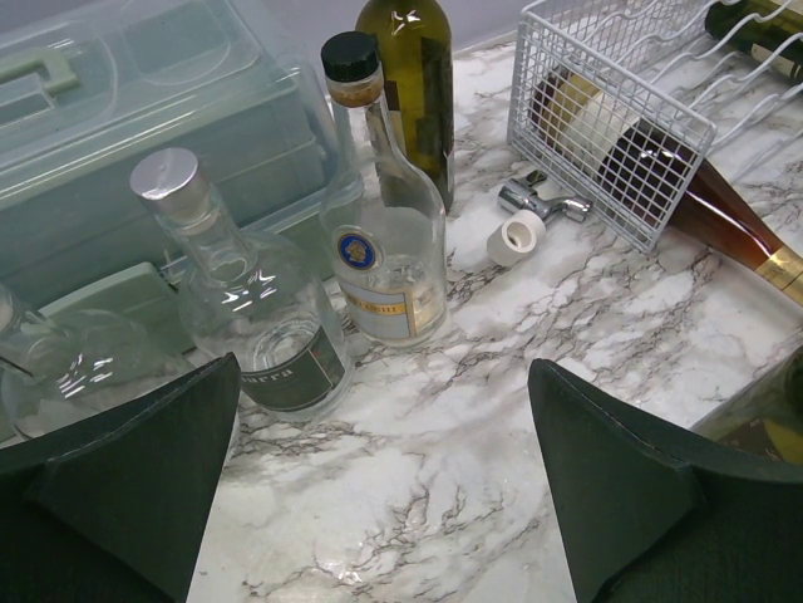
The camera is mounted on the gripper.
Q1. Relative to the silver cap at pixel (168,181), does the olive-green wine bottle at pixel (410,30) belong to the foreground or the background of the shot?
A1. the background

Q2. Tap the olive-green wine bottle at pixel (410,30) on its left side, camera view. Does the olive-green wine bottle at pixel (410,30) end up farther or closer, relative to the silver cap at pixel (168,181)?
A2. farther

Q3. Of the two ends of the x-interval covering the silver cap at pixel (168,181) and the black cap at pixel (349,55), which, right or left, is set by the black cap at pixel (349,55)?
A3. right

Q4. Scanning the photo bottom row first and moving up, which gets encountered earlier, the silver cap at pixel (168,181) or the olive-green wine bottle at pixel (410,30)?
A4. the silver cap

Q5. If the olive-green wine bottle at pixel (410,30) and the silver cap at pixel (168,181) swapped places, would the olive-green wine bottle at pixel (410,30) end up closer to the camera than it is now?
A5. yes

